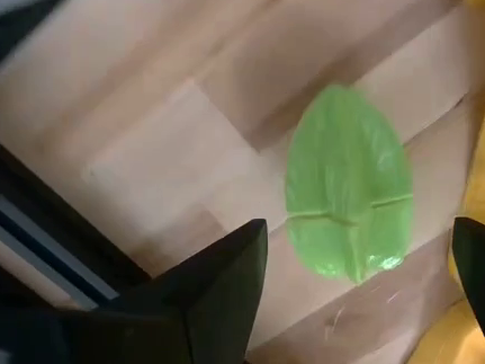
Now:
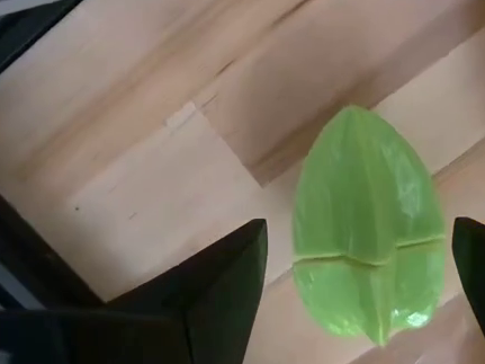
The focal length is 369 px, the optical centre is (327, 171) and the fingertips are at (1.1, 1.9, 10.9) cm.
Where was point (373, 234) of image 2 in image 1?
[353, 196]
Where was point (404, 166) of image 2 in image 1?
[379, 138]
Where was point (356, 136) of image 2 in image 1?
[337, 114]
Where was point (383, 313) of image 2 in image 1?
[360, 259]
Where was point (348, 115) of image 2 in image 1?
[330, 96]
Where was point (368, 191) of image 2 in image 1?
[348, 161]
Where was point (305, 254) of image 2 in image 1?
[296, 212]
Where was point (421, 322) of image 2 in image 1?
[392, 266]
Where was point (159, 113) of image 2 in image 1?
[161, 90]
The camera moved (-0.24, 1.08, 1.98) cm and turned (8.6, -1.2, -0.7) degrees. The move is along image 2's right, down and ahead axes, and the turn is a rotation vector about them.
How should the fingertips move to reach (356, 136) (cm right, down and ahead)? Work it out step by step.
Same point in image 1: (337, 114)
Lens distortion: small
Without the rotation = (337, 114) rotated by (-8.6, 1.2, 0.7) degrees = (345, 170)
Shift in y = 170 - 136 = 34 px
Pixels from centre = 170 - 171 = -1 px
Depth = (focal length · move down - pixels from centre · move ahead) / shift = (369 · 1.08 - (-1) · 1.98) / 34 = (398.52 - (-1.98)) / 34 = 400.5 / 34 = 11.8 cm
Right of the camera = (x - centre x) · depth / focal length = (356 - 327) · 11.8 / 369 = 0.9 cm
Down from the camera = (y - centre y) · depth / focal length = (136 - 171) · 11.8 / 369 = -1.1 cm
Offset = (right, down, depth) - fingertips = (0.9, -1.1, 11.8) - (1.1, 1.9, 10.9) = (-0.2, -3.0, 0.9) cm
Is that point where the fingertips would close? no
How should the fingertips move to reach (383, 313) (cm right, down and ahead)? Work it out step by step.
Same point in image 1: (360, 259)
Lens distortion: small
Without the rotation = (360, 259) rotated by (-8.6, 1.2, 0.7) degrees = (368, 321)
Shift in x = 368 - 383 = -15 px
Pixels from centre = 368 - 327 = 41 px
Depth = (focal length · move right - pixels from centre · move ahead) / shift = (369 · (-0.24) - 41 · 1.98) / (-15) = (-88.56 - 81.18) / (-15) = -169.74 / (-15) = 11.3 cm
Right of the camera = (x - centre x) · depth / focal length = (383 - 327) · 11.3 / 369 = 1.7 cm
Down from the camera = (y - centre y) · depth / focal length = (313 - 171) · 11.3 / 369 = 4.3 cm
Offset = (right, down, depth) - fingertips = (1.7, 4.3, 11.3) - (1.1, 1.9, 10.9) = (0.6, 2.4, 0.4) cm
Is that point where the fingertips would close? no
